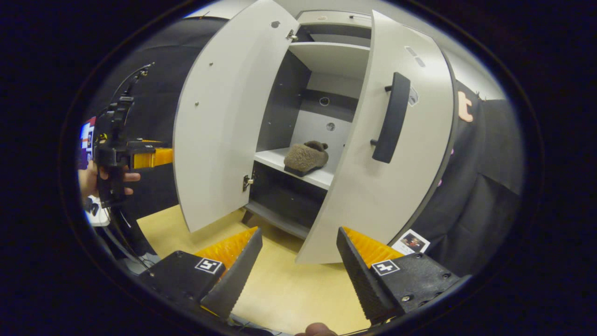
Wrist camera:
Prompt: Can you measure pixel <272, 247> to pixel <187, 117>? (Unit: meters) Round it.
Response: roughly 0.50 meters

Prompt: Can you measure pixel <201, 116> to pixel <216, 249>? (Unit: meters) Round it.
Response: roughly 0.27 meters

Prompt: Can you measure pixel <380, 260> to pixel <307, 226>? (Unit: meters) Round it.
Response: roughly 0.40 meters

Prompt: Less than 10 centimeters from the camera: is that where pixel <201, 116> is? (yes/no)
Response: no

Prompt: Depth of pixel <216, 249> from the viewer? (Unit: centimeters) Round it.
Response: 9 centimeters.

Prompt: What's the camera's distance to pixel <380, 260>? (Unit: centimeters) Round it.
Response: It's about 7 centimeters away.

